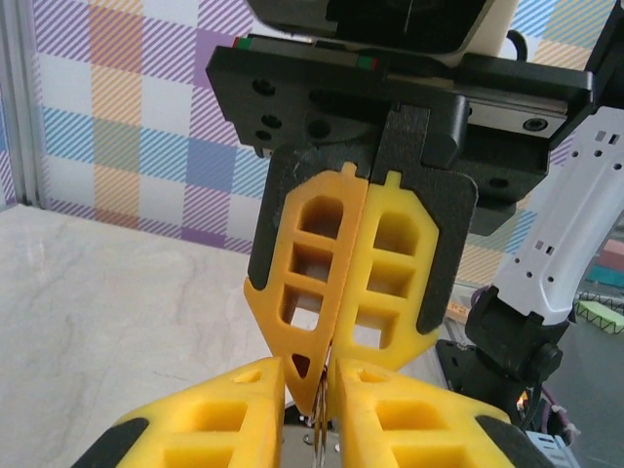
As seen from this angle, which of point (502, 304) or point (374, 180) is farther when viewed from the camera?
point (502, 304)

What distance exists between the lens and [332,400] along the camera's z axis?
0.304 ft

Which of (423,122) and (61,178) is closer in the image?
(423,122)

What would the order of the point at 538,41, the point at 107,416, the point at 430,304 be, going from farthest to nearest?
the point at 538,41, the point at 107,416, the point at 430,304

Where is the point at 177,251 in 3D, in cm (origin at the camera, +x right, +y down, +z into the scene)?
(-21.3, 2.6, 63.4)

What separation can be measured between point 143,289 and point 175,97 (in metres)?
0.335

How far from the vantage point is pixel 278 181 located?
9.7 centimetres

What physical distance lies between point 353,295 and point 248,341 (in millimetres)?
405

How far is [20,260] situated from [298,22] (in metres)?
0.594

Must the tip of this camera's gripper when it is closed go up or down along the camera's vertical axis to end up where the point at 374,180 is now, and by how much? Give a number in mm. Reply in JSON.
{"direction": "up", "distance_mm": 48}

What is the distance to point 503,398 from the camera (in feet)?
1.355

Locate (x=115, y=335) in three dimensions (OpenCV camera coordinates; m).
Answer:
(-0.220, 0.116, 0.438)

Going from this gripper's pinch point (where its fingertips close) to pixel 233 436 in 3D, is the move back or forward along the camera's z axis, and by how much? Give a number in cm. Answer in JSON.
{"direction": "back", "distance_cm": 3.3}

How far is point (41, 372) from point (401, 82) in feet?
1.428

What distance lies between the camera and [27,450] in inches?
12.15

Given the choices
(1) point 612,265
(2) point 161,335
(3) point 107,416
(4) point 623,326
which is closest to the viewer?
(3) point 107,416

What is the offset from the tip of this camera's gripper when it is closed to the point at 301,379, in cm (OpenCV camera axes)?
(-0.2, 0.1, 0.3)

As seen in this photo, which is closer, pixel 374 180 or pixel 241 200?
pixel 374 180

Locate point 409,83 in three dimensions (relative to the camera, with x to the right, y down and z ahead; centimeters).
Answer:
(2.6, -3.8, 9.6)

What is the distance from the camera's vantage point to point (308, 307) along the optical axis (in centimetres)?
10.8

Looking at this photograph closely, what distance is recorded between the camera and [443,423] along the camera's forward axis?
63 millimetres

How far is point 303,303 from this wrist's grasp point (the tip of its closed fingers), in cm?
2.1

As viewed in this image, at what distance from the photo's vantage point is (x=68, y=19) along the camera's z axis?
2.012 ft

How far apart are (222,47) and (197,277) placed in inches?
19.98

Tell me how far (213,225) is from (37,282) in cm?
31.2

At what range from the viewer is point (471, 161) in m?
0.116

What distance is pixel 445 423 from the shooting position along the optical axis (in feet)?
0.206
